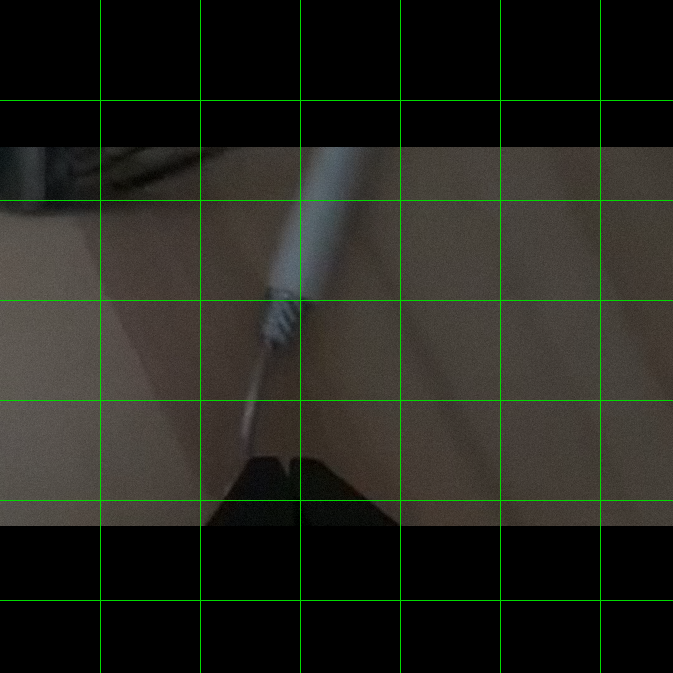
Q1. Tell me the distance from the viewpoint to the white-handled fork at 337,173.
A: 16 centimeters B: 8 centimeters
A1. A

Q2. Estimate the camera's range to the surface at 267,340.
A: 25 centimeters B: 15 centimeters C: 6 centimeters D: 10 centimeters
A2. B

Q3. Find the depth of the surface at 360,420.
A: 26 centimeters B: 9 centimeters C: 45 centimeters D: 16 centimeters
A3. D

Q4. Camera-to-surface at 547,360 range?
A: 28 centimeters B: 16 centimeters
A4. B

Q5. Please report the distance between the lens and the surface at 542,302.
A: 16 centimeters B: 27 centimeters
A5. A

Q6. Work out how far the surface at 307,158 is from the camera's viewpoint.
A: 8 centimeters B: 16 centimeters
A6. B

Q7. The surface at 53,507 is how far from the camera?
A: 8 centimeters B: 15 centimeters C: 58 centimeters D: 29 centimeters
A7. B

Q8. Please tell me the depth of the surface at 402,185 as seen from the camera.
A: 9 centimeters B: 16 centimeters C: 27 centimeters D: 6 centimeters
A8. B

